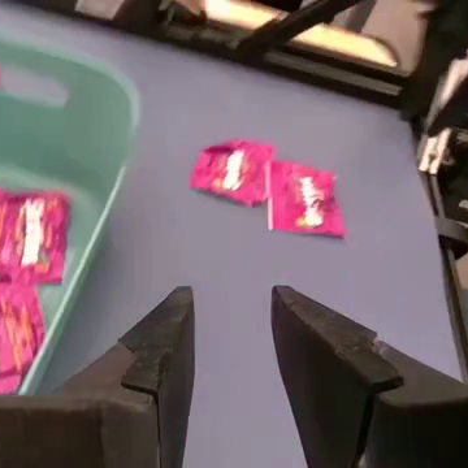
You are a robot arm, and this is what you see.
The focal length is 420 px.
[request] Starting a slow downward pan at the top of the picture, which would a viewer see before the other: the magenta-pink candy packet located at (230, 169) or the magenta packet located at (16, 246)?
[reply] the magenta-pink candy packet
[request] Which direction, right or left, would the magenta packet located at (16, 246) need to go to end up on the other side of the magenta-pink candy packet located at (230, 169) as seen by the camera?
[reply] right
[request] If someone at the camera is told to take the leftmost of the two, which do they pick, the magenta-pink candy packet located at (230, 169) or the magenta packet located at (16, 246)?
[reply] the magenta packet
